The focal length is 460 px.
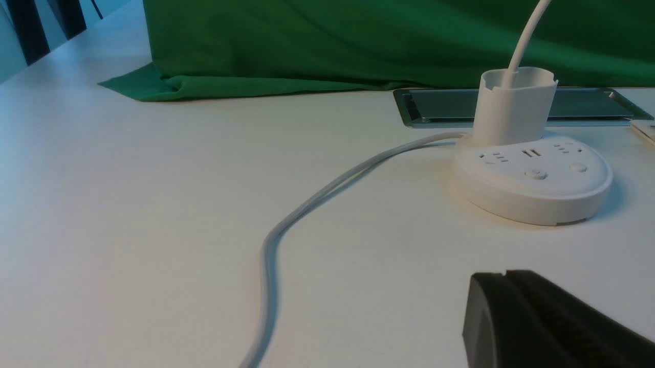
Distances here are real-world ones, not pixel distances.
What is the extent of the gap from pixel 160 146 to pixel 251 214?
0.17m

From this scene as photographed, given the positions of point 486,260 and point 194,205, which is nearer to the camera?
point 486,260

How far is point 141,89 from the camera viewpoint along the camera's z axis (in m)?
0.65

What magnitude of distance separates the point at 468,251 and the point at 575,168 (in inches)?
5.06

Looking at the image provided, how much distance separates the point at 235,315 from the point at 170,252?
9.0cm

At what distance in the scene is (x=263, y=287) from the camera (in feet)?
1.10

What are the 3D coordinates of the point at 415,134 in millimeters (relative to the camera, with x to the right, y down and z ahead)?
(99, -64, 533)

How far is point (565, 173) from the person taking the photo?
397mm

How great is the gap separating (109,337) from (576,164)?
39.2 centimetres

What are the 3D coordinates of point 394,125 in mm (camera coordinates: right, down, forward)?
(78, -77, 551)

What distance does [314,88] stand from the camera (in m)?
0.64

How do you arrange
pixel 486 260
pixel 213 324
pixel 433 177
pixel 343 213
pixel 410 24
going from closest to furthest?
pixel 213 324 → pixel 486 260 → pixel 343 213 → pixel 433 177 → pixel 410 24

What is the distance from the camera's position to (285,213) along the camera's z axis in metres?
0.41

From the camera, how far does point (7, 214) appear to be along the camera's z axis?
414 mm

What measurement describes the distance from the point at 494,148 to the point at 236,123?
0.983ft

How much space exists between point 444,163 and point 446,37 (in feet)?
0.71

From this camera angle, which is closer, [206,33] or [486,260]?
[486,260]

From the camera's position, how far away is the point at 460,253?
1.188ft

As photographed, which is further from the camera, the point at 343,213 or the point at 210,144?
the point at 210,144

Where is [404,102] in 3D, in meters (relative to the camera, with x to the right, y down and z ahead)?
(0.098, -0.114, 0.605)

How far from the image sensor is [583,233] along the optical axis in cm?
37.9

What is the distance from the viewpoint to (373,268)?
34.9 centimetres

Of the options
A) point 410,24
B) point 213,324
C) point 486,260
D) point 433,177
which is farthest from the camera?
point 410,24
